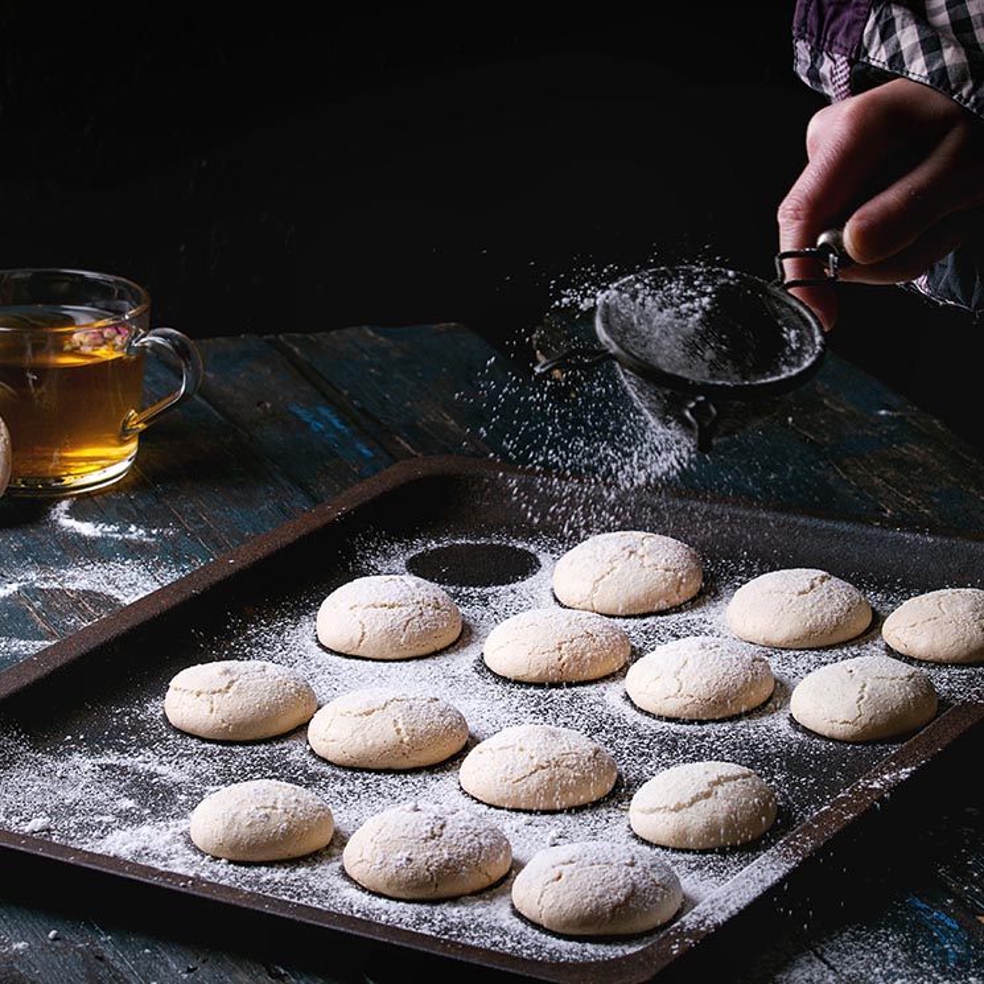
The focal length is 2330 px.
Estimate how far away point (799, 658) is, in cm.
81.1
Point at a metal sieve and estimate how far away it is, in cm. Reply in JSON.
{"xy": [709, 332], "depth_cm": 82.9}
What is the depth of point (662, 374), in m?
0.806
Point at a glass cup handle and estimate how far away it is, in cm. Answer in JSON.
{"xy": [186, 375], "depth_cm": 94.6}
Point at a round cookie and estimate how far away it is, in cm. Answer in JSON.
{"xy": [596, 889], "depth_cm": 65.8}
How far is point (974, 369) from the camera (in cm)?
118.7
